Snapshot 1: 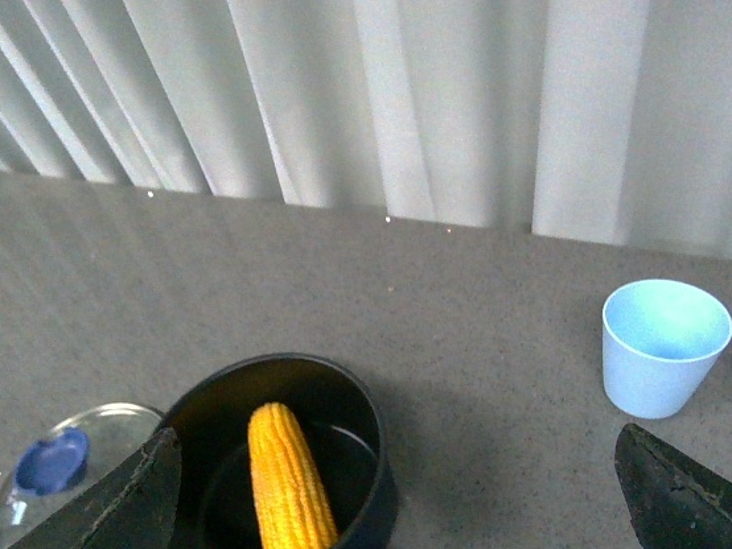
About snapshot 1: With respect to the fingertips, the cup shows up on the right side of the frame.
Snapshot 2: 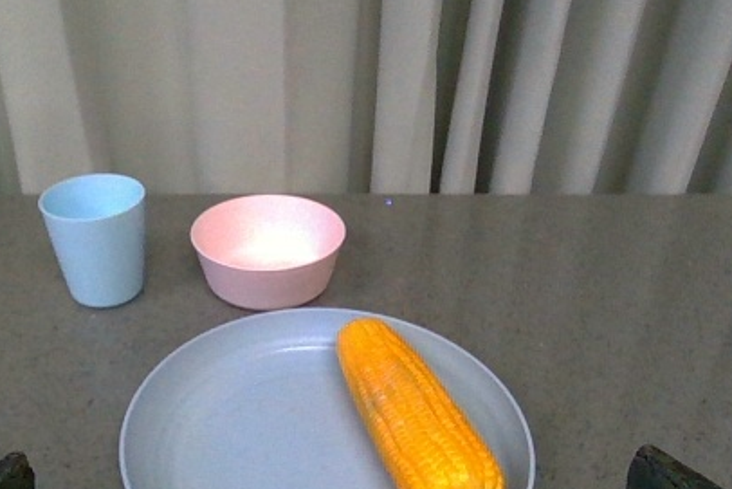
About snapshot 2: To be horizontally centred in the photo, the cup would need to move right.
